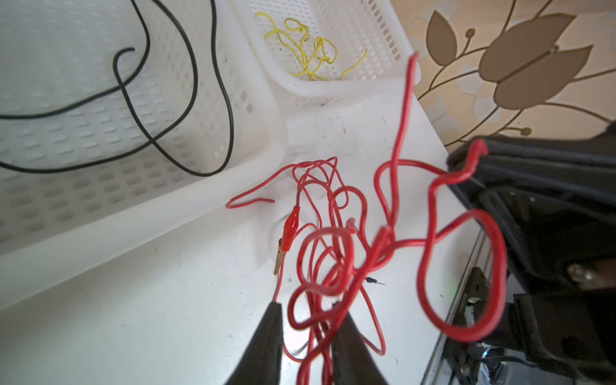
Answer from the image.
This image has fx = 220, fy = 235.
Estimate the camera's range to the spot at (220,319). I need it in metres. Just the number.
0.196
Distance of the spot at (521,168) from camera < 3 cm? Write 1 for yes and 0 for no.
0
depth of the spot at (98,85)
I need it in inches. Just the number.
7.6
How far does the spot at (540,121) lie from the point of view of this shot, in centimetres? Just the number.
44.4
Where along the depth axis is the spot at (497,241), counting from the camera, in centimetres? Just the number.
9.1
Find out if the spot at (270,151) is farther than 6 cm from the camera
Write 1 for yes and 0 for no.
1
